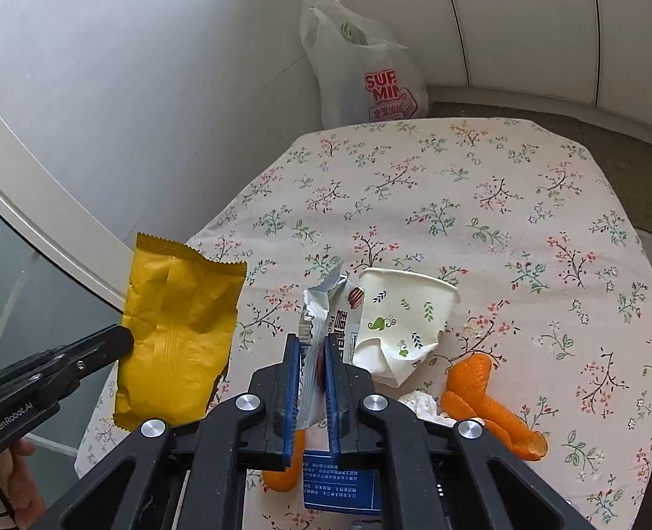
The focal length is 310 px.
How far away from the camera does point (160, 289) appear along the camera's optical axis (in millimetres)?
169

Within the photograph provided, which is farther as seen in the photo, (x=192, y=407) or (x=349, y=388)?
(x=192, y=407)

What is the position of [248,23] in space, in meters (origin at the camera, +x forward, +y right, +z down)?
(0.534, -0.174, -0.567)

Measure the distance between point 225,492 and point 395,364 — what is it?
166 millimetres

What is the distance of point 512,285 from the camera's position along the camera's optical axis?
8.95 inches

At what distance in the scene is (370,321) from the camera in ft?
0.747

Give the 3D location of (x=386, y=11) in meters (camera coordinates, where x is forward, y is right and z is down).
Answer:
(0.608, 0.174, -0.692)

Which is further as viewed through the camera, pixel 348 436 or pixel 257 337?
pixel 257 337

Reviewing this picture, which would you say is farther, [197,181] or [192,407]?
[197,181]

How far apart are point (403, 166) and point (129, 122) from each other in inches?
18.04

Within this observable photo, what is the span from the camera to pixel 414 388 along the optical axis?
0.217 meters

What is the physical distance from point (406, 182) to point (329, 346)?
11.04 inches

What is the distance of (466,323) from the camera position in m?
0.229

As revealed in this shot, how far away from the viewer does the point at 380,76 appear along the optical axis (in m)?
0.652

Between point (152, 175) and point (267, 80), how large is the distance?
1.198ft

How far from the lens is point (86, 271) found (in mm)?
313

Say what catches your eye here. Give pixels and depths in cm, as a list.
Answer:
- crushed paper cup (400, 322): 21.6 cm
- silver printed wrapper (326, 322): 11.8 cm
- crumpled tissue (423, 404): 18.6 cm
- white plastic bag (363, 70): 64.4 cm
- blue carton (343, 488): 14.3 cm

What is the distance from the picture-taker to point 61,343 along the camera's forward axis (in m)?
0.303
